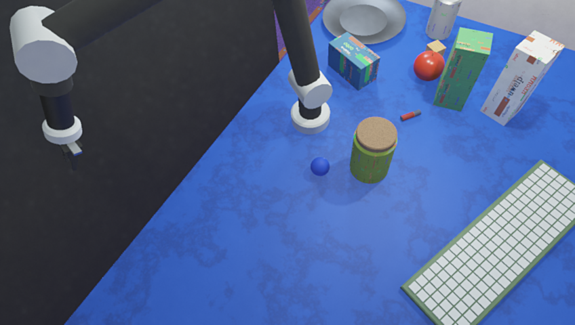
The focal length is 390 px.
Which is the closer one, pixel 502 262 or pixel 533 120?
pixel 502 262

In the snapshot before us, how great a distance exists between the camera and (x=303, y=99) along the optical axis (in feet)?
2.713

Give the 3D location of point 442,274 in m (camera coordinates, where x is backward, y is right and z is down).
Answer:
(-0.735, 0.291, 0.211)

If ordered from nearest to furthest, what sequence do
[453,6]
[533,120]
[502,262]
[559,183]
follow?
[502,262] → [559,183] → [533,120] → [453,6]

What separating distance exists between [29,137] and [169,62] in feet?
1.404

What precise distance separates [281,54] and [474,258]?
1.517 meters

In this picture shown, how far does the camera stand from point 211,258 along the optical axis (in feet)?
2.610

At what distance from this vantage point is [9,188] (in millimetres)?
863

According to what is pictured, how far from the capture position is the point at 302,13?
0.661 m

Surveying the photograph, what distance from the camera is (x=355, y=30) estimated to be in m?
1.114

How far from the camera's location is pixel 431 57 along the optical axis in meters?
0.953

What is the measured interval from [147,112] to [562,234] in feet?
3.473

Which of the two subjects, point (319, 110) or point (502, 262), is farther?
point (319, 110)

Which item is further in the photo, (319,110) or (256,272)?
(319,110)

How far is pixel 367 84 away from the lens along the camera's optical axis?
1.006 m

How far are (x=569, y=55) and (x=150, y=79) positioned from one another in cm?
112.3

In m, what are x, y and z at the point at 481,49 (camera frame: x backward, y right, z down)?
(-0.798, 0.395, -0.230)

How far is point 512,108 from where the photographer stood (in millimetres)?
870

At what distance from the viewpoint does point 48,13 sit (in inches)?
21.11

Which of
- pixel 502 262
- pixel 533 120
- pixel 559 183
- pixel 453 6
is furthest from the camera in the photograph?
pixel 453 6

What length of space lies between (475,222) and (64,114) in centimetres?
77.4

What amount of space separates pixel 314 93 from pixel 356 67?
0.186 metres

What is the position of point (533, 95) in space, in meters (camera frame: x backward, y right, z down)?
(-0.961, 0.605, -0.166)
